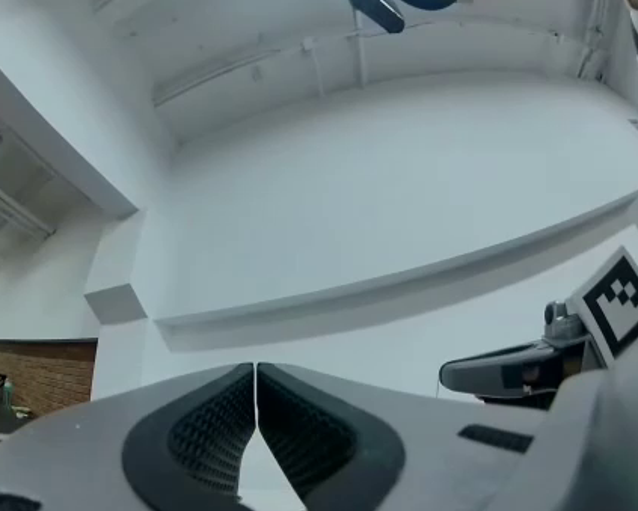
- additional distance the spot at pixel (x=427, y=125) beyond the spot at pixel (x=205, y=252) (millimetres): 278
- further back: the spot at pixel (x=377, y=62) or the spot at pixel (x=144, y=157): spot at pixel (x=377, y=62)
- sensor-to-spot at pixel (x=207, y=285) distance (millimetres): 992
